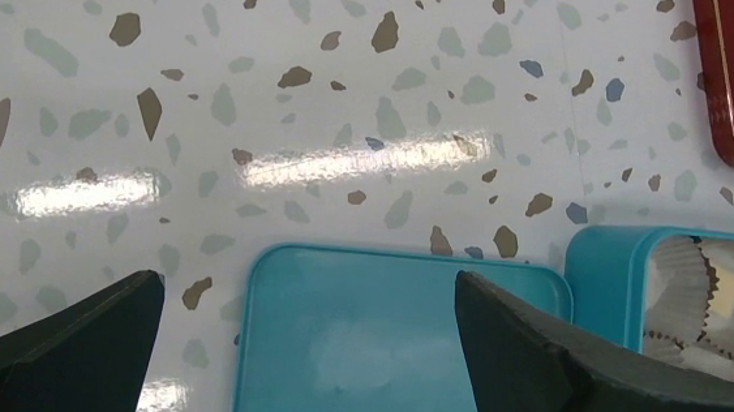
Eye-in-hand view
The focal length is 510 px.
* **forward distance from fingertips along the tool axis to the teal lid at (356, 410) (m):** 0.017
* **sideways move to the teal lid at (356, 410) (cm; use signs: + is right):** 2.0
